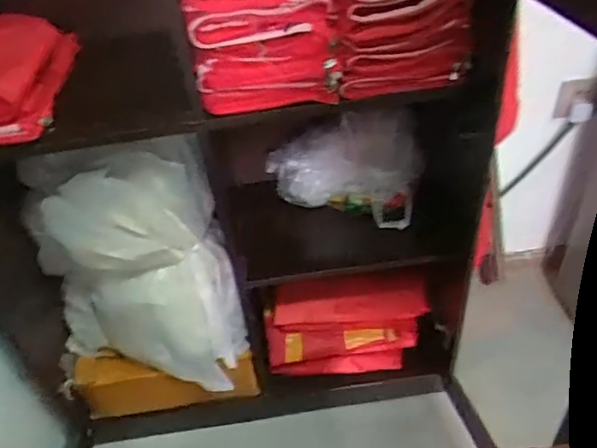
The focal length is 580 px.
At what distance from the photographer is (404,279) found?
1306 mm

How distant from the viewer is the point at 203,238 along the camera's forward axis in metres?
1.074

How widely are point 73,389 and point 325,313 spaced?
54.5cm

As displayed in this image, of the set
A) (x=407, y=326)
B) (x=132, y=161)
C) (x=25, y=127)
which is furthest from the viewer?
(x=407, y=326)

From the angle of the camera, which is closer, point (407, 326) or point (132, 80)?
point (132, 80)

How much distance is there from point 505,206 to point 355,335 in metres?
0.522

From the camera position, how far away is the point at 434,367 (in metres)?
1.344

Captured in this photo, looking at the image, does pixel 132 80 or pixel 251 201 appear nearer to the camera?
pixel 132 80

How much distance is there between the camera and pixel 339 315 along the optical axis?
123.6cm

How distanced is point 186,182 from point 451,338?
0.718 m

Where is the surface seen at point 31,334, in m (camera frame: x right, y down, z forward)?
(-0.549, 0.228, 1.183)

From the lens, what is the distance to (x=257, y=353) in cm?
126.2

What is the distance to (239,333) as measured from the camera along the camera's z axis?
1170mm

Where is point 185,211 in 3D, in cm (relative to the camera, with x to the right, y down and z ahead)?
(-20.0, -2.2, 101.8)

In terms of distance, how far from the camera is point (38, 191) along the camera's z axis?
1.109m

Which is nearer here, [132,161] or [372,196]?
[132,161]

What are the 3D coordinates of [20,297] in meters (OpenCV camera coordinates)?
(-0.562, 0.148, 1.165)

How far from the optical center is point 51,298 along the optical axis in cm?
120.1

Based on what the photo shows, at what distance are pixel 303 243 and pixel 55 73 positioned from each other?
0.710 m

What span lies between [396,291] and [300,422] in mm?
394

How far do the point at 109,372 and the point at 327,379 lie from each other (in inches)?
18.89

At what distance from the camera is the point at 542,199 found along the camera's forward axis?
147.2cm

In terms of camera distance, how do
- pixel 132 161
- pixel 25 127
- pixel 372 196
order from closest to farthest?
1. pixel 25 127
2. pixel 132 161
3. pixel 372 196
